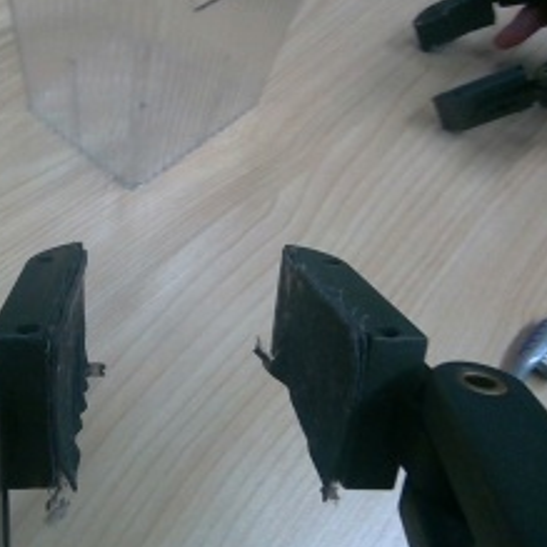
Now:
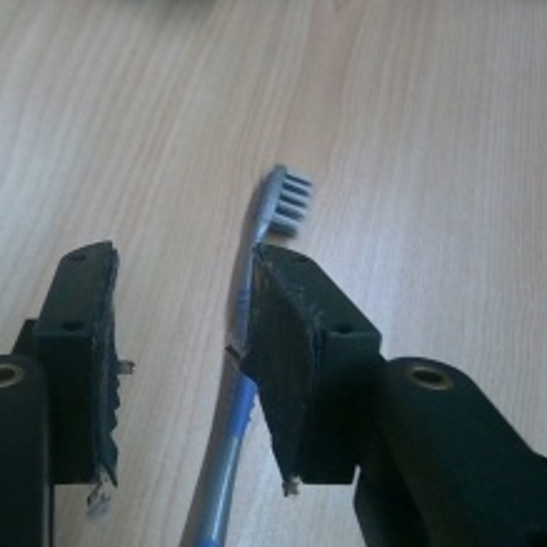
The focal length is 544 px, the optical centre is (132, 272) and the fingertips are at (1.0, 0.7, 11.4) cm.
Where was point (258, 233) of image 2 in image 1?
[524, 366]
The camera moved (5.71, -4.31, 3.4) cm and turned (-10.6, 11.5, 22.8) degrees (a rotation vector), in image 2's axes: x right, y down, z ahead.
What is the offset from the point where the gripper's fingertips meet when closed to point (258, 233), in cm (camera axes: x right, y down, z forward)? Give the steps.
Same point in image 1: (524, 366)
Lens distortion: small
Corrected for the turn = (524, 366) rotated by (10.6, -11.5, -22.8) degrees = (368, 140)
Parallax in x = 368 - 258 = 110 px
Pixels from centre = 368 - 132 = 236 px
Depth = (focal length × move right - pixels from centre × move ahead) / parallax = (544 × 5.71 - 236 × 3.4) / 110 = (3106.24 - 802.4) / 110 = 2303.84 / 110 = 20.9 cm
Right of the camera = (x - centre x) × depth / focal length = (258 - 132) × 20.9 / 544 = 4.8 cm
Down from the camera = (y - centre y) × depth / focal length = (233 - 272) × 20.9 / 544 = -1.5 cm
From the fingertips = (right, down, depth) - fingertips = (4.8, -1.5, 20.9) - (1.0, 0.7, 11.4) = (3.8, -2.2, 9.5) cm
Between the fingers? no
